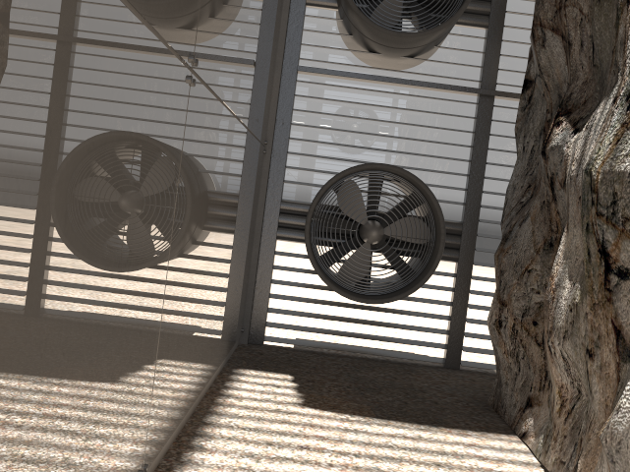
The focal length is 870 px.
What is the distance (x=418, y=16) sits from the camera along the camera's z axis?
10.9 m

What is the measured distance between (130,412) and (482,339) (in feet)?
24.8

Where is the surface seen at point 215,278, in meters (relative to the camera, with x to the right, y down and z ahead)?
(-0.85, 0.37, 7.52)

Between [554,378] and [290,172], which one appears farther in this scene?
[290,172]

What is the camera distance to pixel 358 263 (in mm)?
10210

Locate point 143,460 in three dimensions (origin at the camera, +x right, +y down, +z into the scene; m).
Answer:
(-1.00, 1.30, 5.08)

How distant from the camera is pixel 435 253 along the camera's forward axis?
32.9 feet

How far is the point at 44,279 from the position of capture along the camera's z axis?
2834mm

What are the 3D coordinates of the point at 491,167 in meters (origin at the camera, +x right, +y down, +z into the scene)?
(2.31, -0.89, 11.32)

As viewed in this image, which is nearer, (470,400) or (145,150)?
(145,150)

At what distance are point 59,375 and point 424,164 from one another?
8628 millimetres

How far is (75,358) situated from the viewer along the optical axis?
333 cm

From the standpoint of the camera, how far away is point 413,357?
442 inches

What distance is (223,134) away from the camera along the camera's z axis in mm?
6819

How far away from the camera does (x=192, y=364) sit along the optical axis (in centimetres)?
670

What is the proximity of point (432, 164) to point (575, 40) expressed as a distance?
3854mm

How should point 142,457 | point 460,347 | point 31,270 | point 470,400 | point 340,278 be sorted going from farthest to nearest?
1. point 460,347
2. point 340,278
3. point 470,400
4. point 142,457
5. point 31,270

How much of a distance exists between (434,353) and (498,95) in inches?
135

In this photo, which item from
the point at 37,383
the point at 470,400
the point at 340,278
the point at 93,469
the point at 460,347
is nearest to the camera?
the point at 37,383

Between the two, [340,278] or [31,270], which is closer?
[31,270]

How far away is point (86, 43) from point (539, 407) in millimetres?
6037

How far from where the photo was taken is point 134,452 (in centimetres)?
478

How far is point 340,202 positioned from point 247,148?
1.96m
